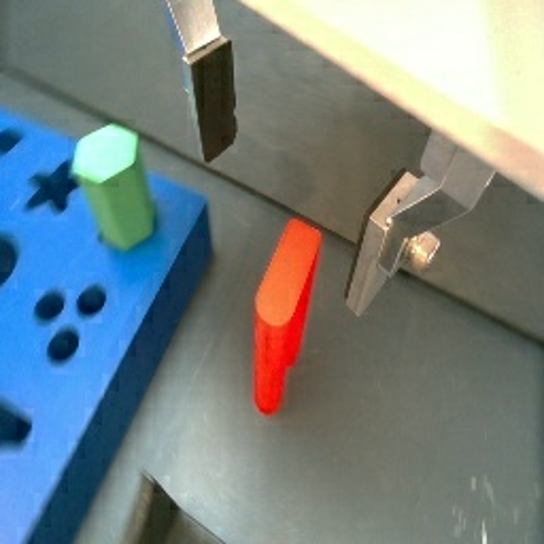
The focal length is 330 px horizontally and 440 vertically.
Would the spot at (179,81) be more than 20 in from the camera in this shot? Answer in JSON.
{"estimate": false}
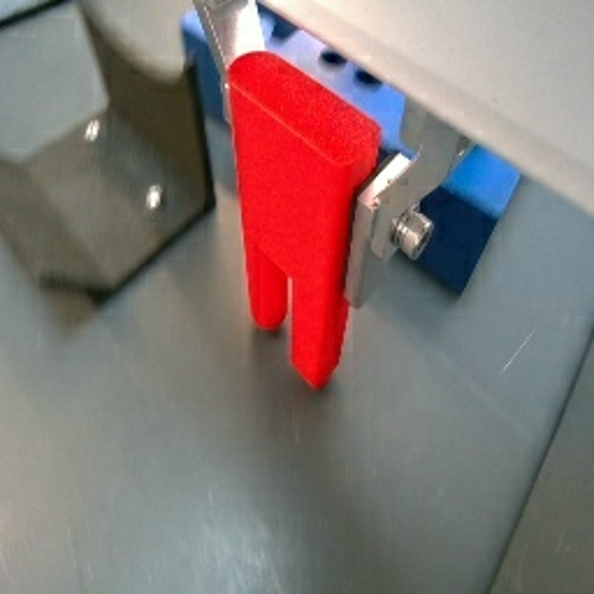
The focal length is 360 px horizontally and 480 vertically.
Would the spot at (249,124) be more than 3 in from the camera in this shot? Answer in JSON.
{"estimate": true}
